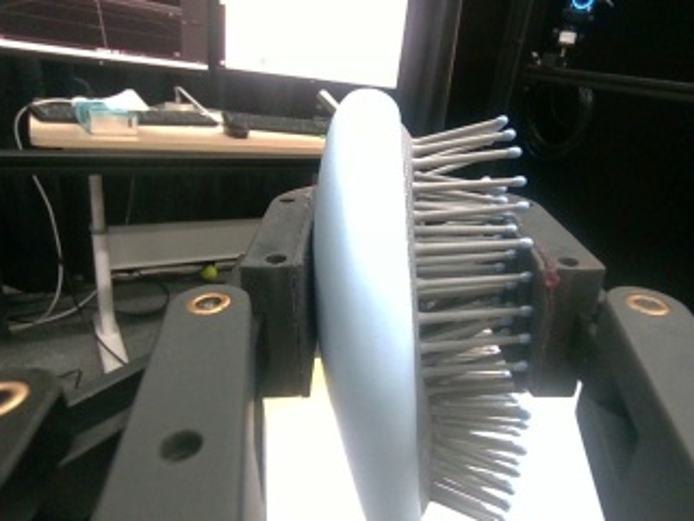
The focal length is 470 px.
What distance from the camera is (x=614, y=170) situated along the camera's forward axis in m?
1.25

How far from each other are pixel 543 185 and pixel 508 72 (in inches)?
14.35

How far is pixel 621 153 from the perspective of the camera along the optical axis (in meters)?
1.22

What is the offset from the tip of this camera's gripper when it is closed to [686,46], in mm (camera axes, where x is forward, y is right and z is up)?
(915, 767, 487)

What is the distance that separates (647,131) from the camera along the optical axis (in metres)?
1.15

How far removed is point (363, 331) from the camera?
78mm

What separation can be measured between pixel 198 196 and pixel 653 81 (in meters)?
1.42

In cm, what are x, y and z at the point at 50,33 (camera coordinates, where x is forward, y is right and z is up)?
(125.6, -75.9, 58.3)

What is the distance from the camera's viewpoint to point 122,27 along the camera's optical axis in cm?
132.3

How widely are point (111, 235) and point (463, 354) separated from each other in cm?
164.5

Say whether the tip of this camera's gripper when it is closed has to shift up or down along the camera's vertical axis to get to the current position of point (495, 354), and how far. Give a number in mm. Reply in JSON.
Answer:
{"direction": "down", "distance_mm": 23}

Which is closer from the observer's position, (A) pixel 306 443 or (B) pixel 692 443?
(B) pixel 692 443

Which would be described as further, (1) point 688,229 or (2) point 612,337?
(1) point 688,229

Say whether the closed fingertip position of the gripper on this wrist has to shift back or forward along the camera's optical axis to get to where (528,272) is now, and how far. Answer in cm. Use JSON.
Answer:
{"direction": "back", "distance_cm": 1.8}

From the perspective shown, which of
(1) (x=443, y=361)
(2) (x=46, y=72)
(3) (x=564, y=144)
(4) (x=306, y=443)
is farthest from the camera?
(2) (x=46, y=72)

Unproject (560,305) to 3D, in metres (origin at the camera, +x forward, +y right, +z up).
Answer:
(0.082, 0.038, -0.008)

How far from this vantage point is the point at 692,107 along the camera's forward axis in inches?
41.35

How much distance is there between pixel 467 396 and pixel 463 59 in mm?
1441

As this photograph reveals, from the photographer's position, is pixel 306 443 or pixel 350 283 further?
pixel 306 443

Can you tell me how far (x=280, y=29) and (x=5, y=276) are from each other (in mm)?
1197

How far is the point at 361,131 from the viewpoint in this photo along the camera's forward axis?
91 millimetres

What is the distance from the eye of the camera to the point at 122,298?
6.115 feet

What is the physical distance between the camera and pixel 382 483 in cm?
8.2

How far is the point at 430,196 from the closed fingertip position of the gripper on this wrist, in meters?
0.02

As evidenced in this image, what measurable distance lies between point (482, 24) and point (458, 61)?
11.8cm

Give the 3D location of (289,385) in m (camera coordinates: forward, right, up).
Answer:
(0.088, -0.010, -0.023)

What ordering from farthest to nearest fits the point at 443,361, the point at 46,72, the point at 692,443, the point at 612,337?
the point at 46,72, the point at 443,361, the point at 612,337, the point at 692,443
